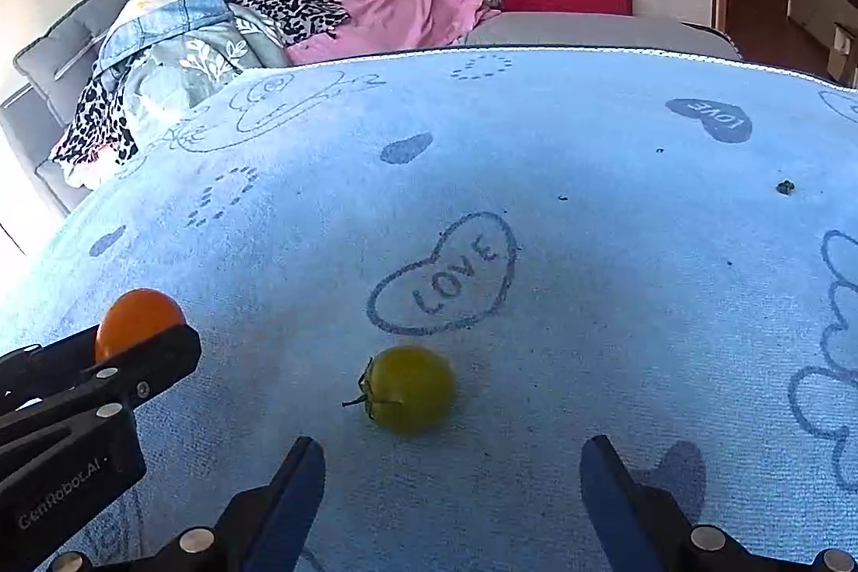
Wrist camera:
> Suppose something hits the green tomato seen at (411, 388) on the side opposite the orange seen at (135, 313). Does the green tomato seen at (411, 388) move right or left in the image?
Left.
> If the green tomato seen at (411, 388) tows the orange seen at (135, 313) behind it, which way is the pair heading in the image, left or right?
Right.
